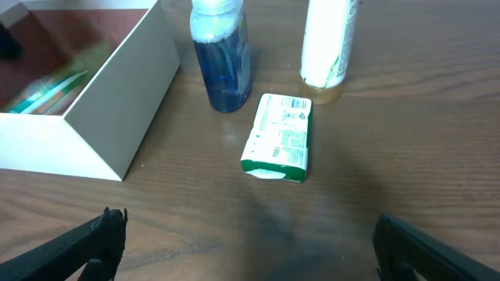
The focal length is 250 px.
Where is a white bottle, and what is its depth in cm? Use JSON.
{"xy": [328, 39], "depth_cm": 22.8}
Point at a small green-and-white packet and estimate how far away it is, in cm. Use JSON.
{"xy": [279, 136], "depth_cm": 22.9}
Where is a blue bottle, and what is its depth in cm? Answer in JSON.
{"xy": [223, 62], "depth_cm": 23.9}
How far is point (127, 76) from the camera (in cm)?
24.8
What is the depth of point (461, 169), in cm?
22.5
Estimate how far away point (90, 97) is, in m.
0.20
